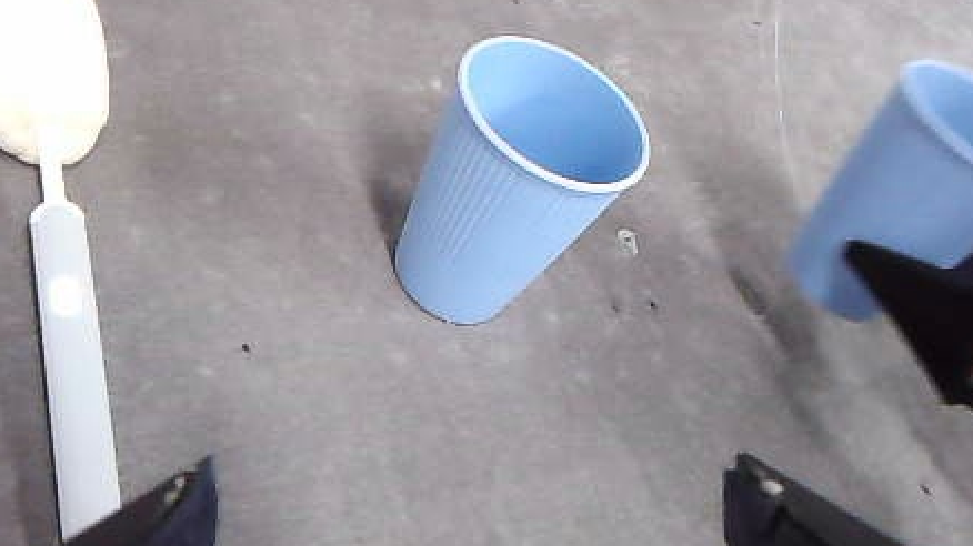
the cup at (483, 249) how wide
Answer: 7.1 cm
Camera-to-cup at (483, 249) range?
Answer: 40.4 cm
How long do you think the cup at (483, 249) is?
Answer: 12.0 cm
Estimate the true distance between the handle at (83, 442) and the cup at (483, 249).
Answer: 16.5 cm
